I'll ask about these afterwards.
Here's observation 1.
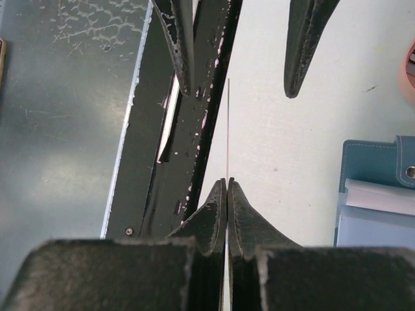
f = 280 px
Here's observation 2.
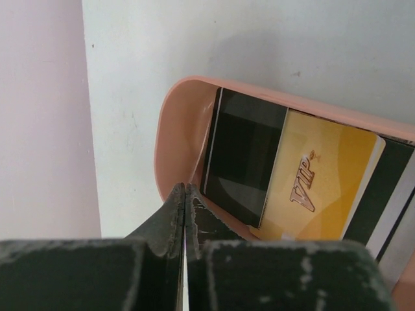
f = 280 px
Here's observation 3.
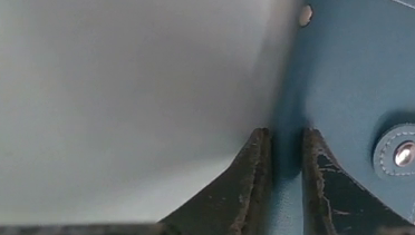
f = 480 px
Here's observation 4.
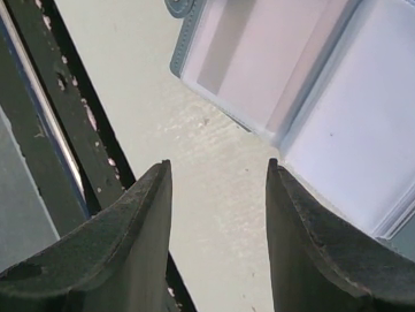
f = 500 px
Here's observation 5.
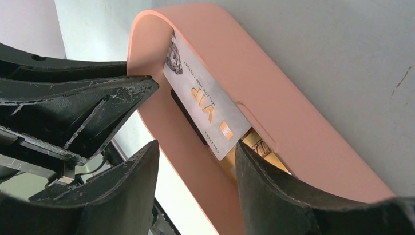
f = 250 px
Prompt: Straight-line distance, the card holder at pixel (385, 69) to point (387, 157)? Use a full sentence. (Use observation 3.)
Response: Point (387, 157) lies at a distance from the card holder at pixel (385, 69) of about 3.2 centimeters.

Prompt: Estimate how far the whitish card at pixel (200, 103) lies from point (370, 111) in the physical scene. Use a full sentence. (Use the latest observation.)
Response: The estimated distance from the whitish card at pixel (200, 103) to point (370, 111) is 9.7 centimeters.

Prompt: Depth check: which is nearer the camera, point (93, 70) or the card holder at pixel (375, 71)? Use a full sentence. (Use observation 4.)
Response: Between point (93, 70) and the card holder at pixel (375, 71), the lens is nearest to the card holder at pixel (375, 71).

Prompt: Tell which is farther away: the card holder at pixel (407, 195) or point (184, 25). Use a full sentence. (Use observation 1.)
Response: Comparing point (184, 25) and the card holder at pixel (407, 195), the more distant object is the card holder at pixel (407, 195).

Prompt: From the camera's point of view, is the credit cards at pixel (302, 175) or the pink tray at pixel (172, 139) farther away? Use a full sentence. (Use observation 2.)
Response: Of the pink tray at pixel (172, 139) and the credit cards at pixel (302, 175), the one with the larger depth is the pink tray.

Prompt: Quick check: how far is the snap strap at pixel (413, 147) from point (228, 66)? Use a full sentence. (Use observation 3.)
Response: Going straight from the snap strap at pixel (413, 147) to point (228, 66) covers 7.6 centimeters.

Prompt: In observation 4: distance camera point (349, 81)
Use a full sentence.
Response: Point (349, 81) has a depth from the camera of 19.9 centimeters.

